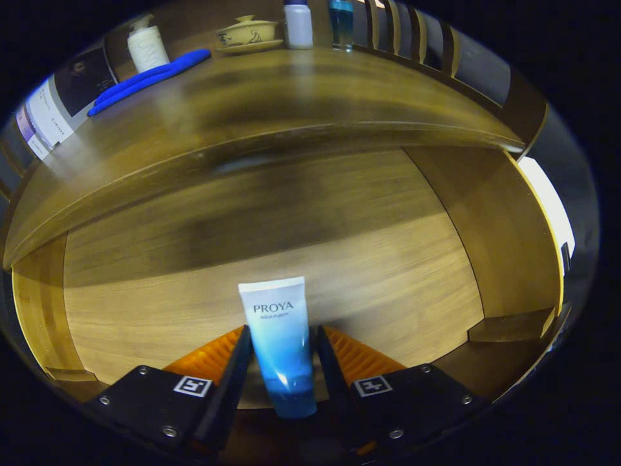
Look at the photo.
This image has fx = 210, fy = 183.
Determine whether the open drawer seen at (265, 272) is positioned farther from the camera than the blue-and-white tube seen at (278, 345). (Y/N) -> Y.
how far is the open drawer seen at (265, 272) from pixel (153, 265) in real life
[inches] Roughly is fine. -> 4
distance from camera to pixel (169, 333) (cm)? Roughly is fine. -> 12
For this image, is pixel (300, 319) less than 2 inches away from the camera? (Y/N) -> N.
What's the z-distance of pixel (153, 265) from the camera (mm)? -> 148
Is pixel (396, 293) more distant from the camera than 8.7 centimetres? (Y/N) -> Y.
